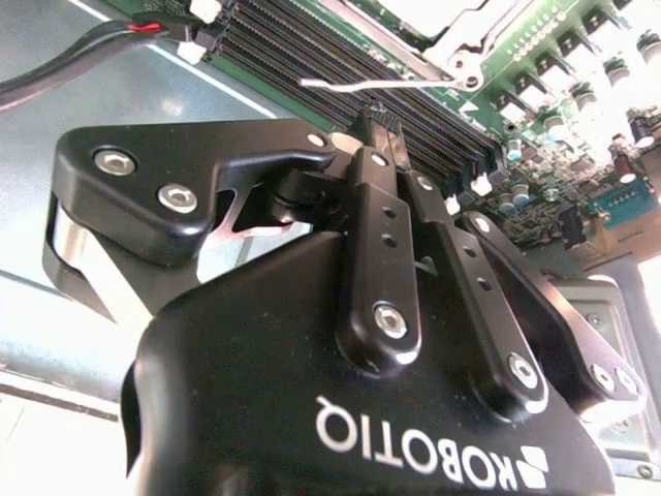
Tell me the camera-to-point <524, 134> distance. ~19.1 cm.
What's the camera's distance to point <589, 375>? ~7.9 cm.
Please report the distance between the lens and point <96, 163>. ~6.7 cm.
